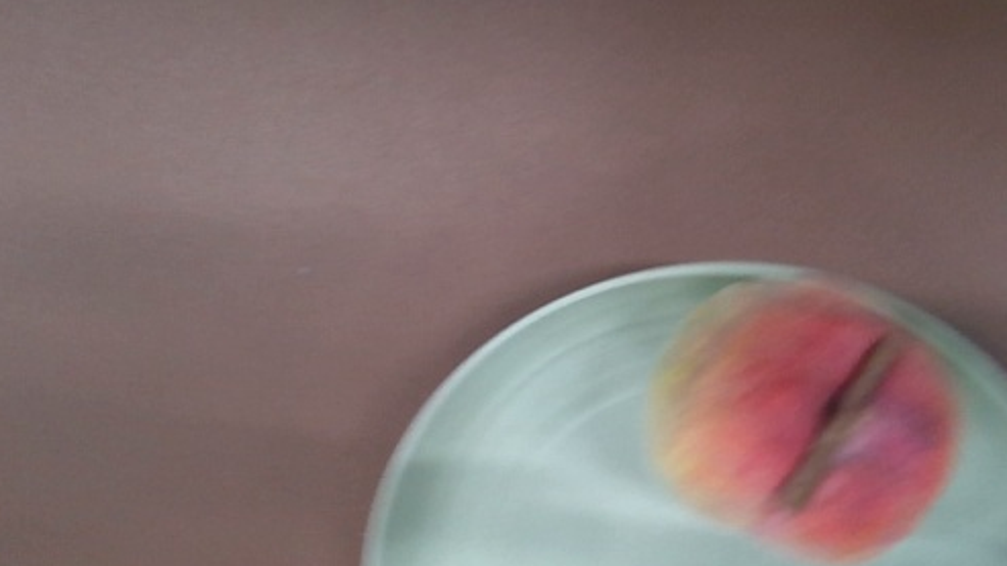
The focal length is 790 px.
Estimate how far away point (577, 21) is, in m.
0.254
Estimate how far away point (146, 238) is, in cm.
29.0
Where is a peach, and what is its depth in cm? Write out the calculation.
Position in the image: (803, 415)
Edges: (665, 356), (946, 477)
Size in pixels = √((946 − 665)² + (477 − 356)²) = 306 px
True size ≈ 8.1 cm
Depth = focal length × true size / size in pixels = 790 × 8.1 / 306 = 20.9 cm
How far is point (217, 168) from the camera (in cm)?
28.1
